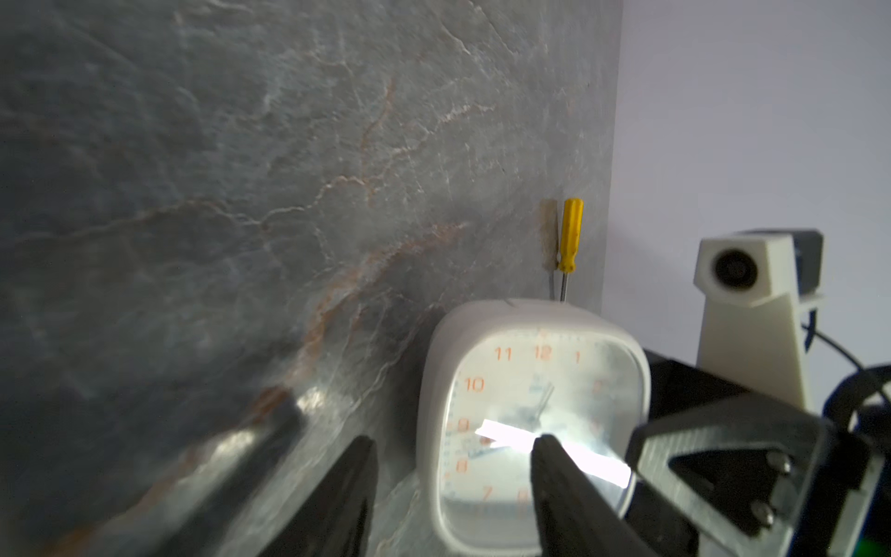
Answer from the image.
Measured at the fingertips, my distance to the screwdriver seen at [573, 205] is 0.256 m.
